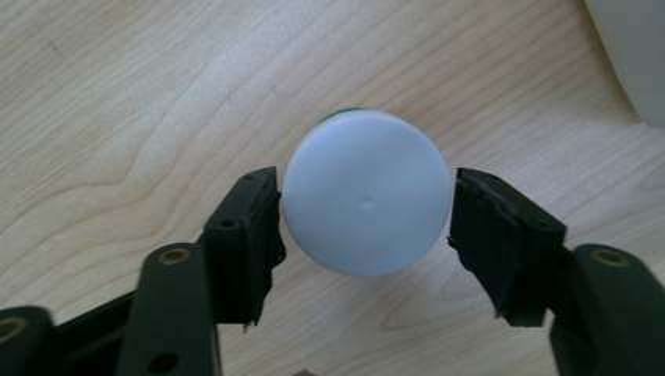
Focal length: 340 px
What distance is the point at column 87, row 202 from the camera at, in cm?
13.9 centimeters
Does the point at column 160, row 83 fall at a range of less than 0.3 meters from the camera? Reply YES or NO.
YES
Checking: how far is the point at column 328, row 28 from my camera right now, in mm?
120 millimeters
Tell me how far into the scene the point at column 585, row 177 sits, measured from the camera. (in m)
0.132 meters
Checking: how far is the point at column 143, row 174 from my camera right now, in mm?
135 millimeters
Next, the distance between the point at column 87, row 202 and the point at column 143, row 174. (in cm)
2.8 centimeters
